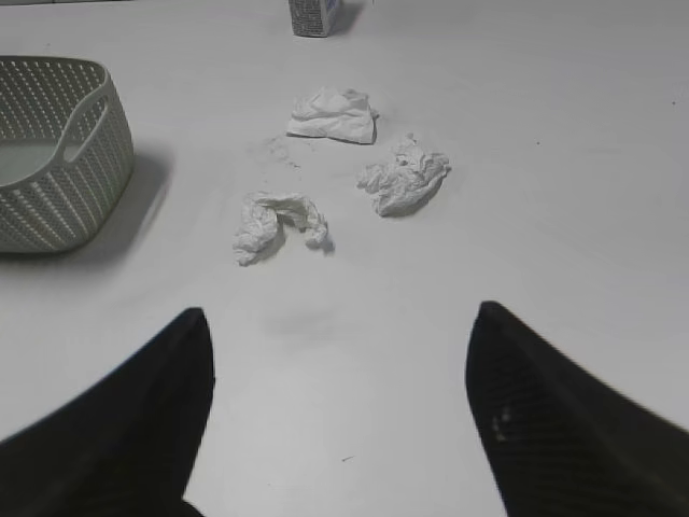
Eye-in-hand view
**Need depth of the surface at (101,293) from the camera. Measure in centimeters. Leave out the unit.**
40.1

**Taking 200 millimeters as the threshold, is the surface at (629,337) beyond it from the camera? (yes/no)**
Yes.

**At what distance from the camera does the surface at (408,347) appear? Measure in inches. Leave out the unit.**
13.7

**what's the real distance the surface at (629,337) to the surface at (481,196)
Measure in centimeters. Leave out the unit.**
14.8

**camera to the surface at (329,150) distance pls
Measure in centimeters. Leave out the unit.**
47.7

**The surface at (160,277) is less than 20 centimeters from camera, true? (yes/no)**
No.

